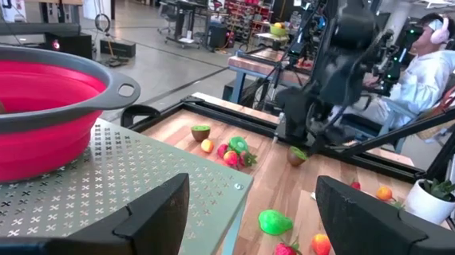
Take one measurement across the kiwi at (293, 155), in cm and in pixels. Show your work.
True size ≈ 4.6 cm
Endpoints: (288, 149), (301, 163)
Size in the image = √((301 − 288)² + (163 − 149)²) = 19 px
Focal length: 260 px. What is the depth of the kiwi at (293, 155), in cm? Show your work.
Distance = focal length × true size / size in the image = 260 × 4.6 / 19 = 62.9 cm
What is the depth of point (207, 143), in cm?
61.9
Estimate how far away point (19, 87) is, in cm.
30.5
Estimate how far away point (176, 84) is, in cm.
375.6
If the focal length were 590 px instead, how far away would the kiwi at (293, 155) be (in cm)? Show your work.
Distance = focal length × true size / size in the image = 590 × 4.6 / 19 = 142.8 cm
